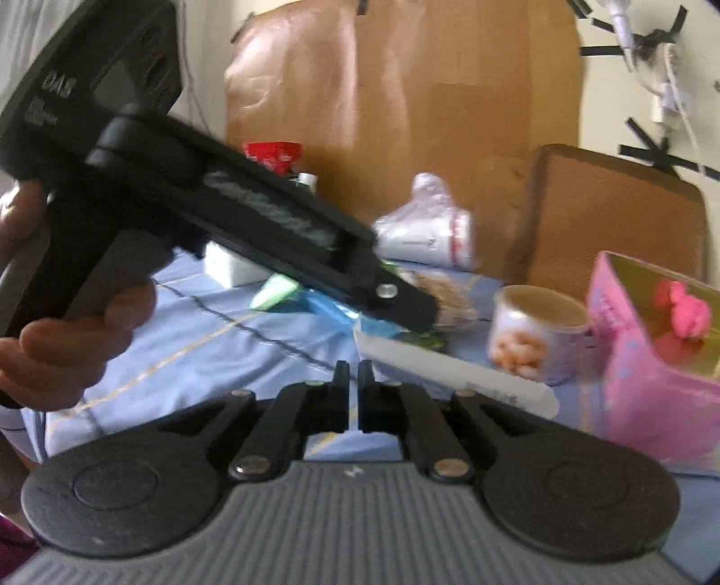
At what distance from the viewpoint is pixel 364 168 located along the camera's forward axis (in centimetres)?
62.0

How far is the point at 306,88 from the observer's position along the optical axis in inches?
24.00

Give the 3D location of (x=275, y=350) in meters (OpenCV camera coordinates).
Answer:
(-0.063, 0.051, 0.272)

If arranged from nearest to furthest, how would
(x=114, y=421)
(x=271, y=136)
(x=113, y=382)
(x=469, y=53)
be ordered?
(x=114, y=421), (x=113, y=382), (x=469, y=53), (x=271, y=136)

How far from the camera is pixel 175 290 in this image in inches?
14.59

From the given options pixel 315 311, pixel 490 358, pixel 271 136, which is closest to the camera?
pixel 490 358

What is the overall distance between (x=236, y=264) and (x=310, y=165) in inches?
14.96

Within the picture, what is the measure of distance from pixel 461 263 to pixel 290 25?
62.5 centimetres

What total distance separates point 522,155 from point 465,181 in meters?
0.113

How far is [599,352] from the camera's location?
25.9cm

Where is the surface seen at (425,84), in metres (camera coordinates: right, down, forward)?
(0.131, -0.362, 0.504)

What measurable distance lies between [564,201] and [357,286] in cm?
48.5

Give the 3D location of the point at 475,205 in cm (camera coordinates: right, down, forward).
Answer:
(21.6, -14.5, 54.1)

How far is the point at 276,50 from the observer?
0.599 metres

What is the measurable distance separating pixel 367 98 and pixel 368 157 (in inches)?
4.66

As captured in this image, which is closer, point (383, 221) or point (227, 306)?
point (227, 306)

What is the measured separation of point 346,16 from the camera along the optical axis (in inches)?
20.10

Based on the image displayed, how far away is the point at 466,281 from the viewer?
17.76 inches

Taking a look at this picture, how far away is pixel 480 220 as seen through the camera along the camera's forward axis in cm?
54.1

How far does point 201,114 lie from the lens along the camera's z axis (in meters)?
0.761

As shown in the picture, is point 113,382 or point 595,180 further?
point 595,180

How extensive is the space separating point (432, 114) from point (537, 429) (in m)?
0.578
